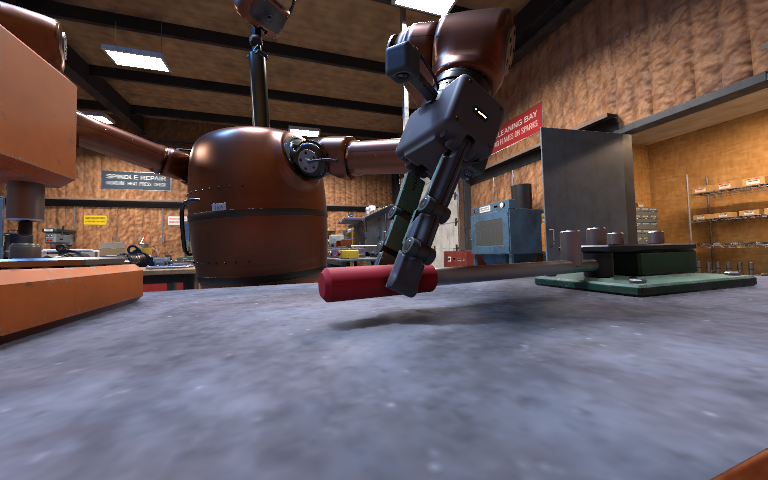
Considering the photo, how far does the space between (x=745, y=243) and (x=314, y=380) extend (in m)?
5.744

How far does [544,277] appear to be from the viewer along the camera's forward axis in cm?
45.1

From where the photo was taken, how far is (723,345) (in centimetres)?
16.8

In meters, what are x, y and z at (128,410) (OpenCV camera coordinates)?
(-0.097, 0.065, 0.113)

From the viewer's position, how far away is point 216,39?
4311 millimetres

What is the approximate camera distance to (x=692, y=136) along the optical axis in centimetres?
437.5

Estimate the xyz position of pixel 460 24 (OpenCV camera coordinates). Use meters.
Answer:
(0.080, -0.224, 0.309)

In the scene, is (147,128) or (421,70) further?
(147,128)

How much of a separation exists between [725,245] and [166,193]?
9.962 metres

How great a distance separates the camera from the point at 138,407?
0.115 metres

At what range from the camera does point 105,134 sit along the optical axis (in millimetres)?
816

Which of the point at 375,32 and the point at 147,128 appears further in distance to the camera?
the point at 147,128

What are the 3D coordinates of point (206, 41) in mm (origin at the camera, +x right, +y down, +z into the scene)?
(-2547, -2848, 4269)

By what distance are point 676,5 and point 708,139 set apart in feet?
9.042

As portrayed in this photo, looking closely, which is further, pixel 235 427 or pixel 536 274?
pixel 536 274

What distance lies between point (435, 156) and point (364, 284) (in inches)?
5.73

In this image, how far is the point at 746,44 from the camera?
7.058 feet

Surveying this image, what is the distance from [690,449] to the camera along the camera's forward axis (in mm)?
83

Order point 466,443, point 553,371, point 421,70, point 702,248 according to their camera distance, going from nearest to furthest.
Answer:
point 466,443, point 553,371, point 421,70, point 702,248

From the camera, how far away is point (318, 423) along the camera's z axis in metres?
0.101

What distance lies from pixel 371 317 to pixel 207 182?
719mm

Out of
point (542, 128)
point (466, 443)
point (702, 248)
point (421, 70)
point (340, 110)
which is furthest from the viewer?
point (340, 110)

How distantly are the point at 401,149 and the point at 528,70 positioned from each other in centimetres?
479.2
